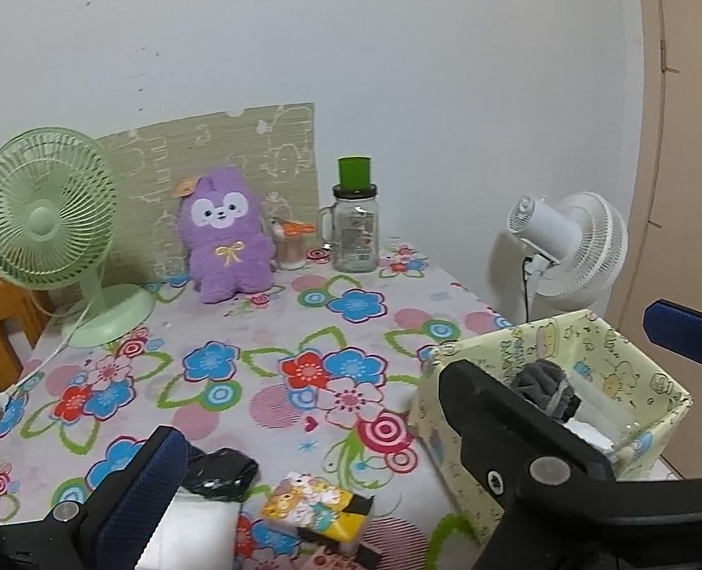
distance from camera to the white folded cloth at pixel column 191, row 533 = 0.222m
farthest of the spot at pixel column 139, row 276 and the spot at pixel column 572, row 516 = the spot at pixel column 139, row 276
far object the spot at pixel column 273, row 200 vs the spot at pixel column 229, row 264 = the spot at pixel column 273, row 200
